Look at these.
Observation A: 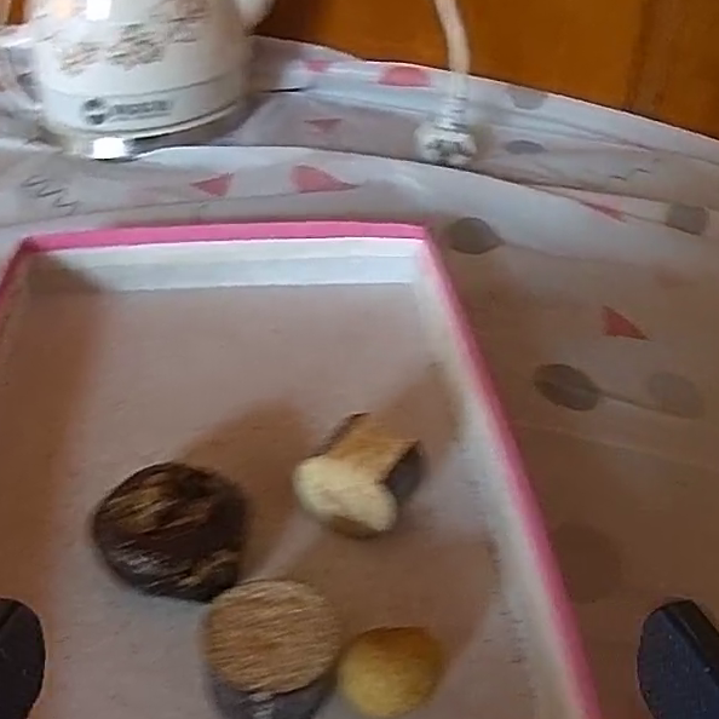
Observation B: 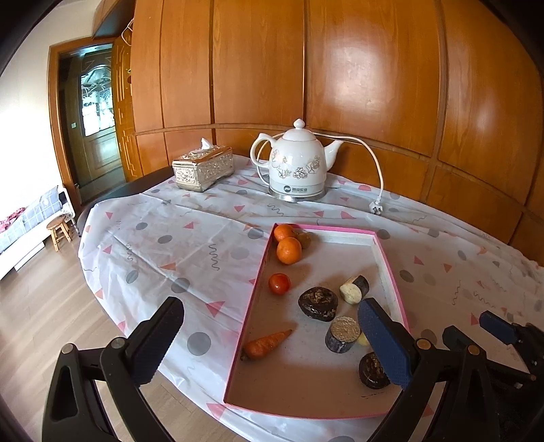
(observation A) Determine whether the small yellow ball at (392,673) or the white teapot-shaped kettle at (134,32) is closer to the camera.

The small yellow ball.

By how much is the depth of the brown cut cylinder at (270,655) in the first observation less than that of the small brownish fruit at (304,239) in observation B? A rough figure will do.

163 mm.

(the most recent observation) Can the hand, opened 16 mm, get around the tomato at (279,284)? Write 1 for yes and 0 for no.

0

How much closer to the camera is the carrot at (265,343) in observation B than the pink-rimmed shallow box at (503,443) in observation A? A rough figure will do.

40 mm.

